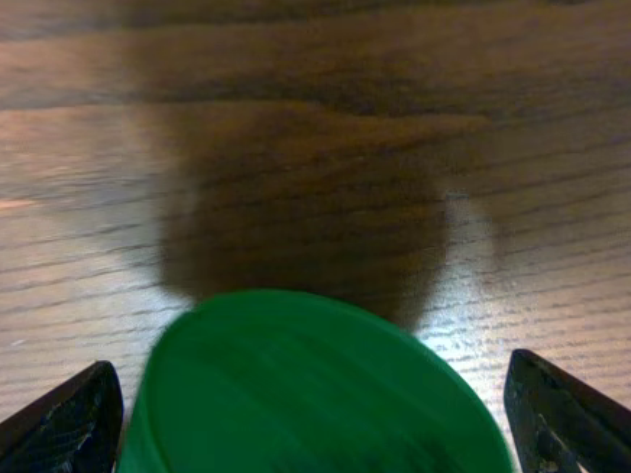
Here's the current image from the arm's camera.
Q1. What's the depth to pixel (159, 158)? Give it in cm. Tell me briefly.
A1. In camera coordinates, pixel (159, 158) has a depth of 10.2 cm.

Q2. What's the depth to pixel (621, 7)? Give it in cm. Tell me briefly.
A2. In camera coordinates, pixel (621, 7) has a depth of 8.8 cm.

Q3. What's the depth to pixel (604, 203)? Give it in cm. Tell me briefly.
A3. In camera coordinates, pixel (604, 203) has a depth of 10.2 cm.

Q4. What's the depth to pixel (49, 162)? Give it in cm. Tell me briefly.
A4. In camera coordinates, pixel (49, 162) has a depth of 10.3 cm.

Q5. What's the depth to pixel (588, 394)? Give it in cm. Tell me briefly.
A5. In camera coordinates, pixel (588, 394) has a depth of 7.5 cm.

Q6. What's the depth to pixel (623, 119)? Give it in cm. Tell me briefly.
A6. In camera coordinates, pixel (623, 119) has a depth of 9.6 cm.

